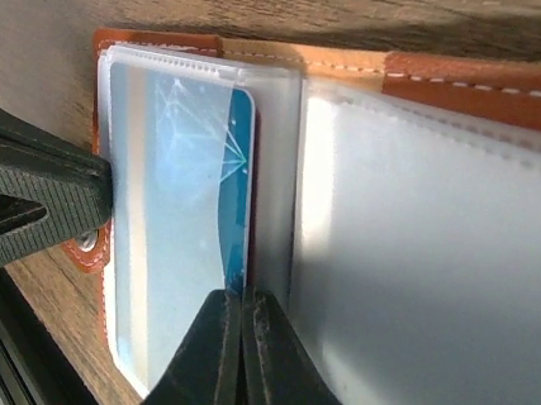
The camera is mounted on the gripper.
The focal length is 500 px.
* **lateral and vertical TCP move to the blue card located at (185, 167):** 12 mm to the left, 23 mm up
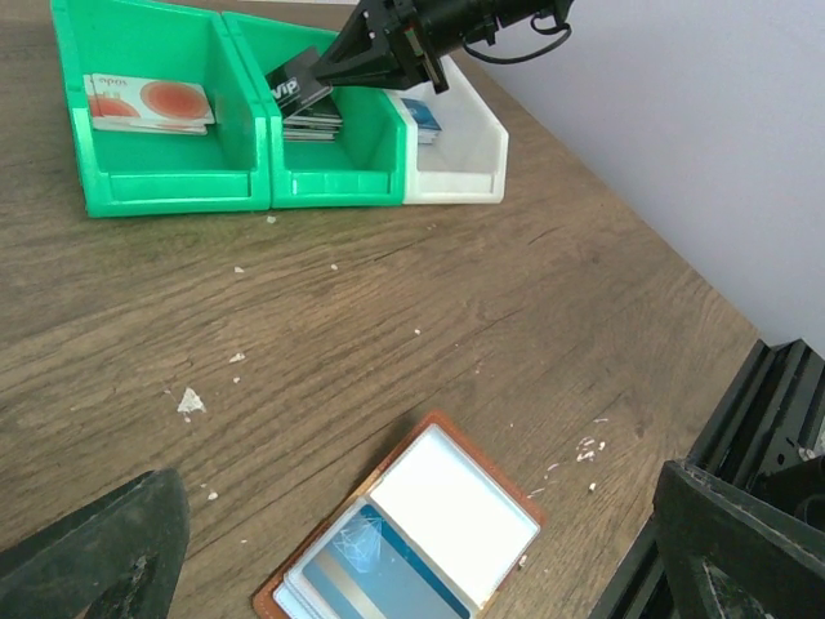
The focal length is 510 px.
* **lateral and vertical TCP move to the thin dark card located at (299, 84):** 105 mm to the left, 69 mm up
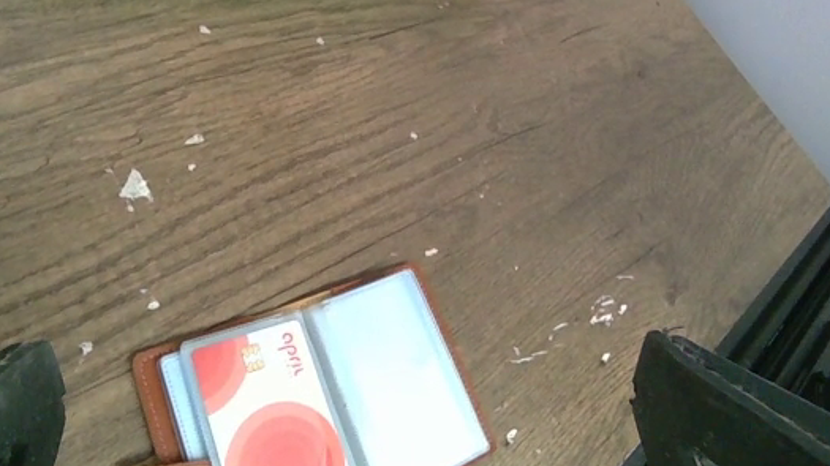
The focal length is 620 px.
* **lateral and vertical TCP move to the red disc located at (267, 438):** 33 mm to the left, 150 mm down
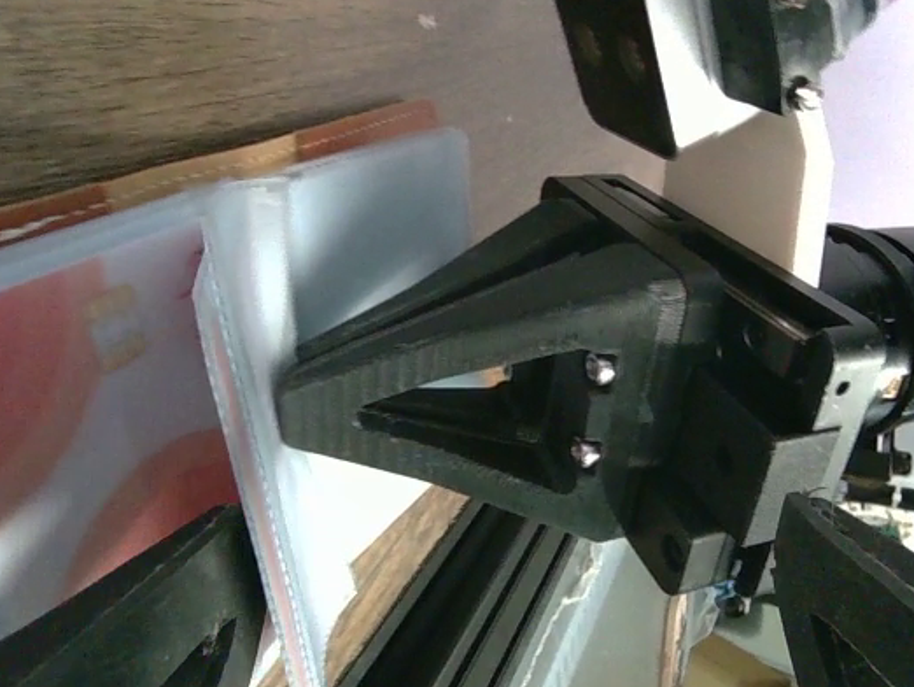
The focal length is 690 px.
* **lateral and vertical TCP move to the chip located at (72, 393):** 63 mm to the left, 19 mm up
